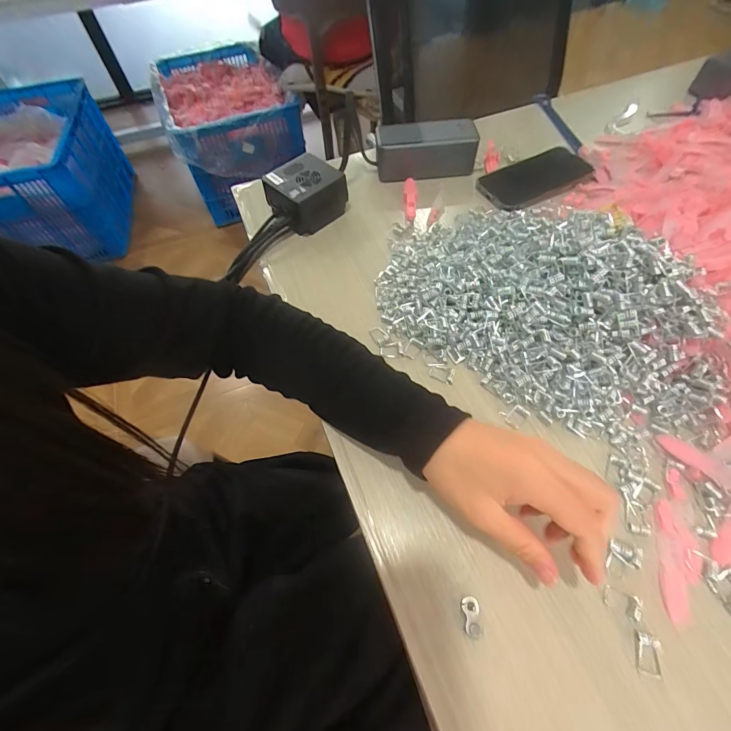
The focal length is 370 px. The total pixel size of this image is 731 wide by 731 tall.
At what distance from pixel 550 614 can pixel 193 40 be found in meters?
1.882

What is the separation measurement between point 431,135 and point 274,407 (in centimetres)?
83.6

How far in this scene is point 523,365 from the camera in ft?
1.112

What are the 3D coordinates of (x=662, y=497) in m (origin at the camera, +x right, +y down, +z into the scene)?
(0.227, 0.101, 0.285)

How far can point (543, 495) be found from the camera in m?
0.221

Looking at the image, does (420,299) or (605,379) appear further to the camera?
(420,299)

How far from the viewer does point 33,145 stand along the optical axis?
115.8cm

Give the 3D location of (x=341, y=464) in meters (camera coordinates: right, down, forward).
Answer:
(-0.021, 0.085, 0.317)

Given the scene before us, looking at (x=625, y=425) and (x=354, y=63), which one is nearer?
(x=625, y=425)

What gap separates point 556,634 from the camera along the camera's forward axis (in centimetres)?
24.7

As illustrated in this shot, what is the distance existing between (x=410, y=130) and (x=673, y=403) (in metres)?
0.413

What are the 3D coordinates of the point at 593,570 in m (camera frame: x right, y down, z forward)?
(0.134, 0.120, 0.219)

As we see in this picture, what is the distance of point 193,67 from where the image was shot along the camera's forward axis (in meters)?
1.239

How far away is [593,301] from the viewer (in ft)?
1.056

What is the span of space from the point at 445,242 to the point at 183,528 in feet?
1.433

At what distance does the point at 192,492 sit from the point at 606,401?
46.6 centimetres

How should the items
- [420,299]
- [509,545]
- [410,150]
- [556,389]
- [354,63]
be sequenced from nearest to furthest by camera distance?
[509,545], [556,389], [420,299], [410,150], [354,63]

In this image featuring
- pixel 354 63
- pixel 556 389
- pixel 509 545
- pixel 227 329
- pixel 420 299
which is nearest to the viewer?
pixel 509 545

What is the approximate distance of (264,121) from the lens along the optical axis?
46.52 inches

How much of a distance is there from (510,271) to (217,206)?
1.375 metres

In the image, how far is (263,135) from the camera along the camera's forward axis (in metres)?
1.224

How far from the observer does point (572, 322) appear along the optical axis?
1.085 feet

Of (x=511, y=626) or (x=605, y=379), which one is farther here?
(x=605, y=379)
